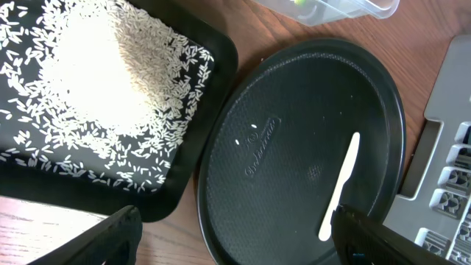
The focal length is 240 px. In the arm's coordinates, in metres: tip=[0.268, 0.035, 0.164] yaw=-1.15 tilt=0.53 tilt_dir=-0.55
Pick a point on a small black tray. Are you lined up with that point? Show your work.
Small black tray: pixel (30, 184)
Going straight down, the gripper lands at: (162, 138)
Gap right in the picture: about -0.112 m
Gap up in the picture: about -0.029 m
Picture right, in the arm's axes = (cos(yaw), sin(yaw)) = (cos(-1.15), sin(-1.15)) = (0.408, -0.913)
Picture up, in the arm's axes = (-sin(yaw), cos(yaw)) = (0.913, 0.408)
Move = gap right * picture right + gap up * picture up = -0.112 * (0.408, -0.913) + (-0.029) * (0.913, 0.408) = (-0.072, 0.090) m
Target = tip + move = (0.268, 0.035) + (-0.072, 0.090) = (0.196, 0.125) m
Distance to move = sqrt((-0.072)^2 + 0.090^2) = 0.115 m
Lined up (within 0.02 m)? 0.115 >= 0.02, so no
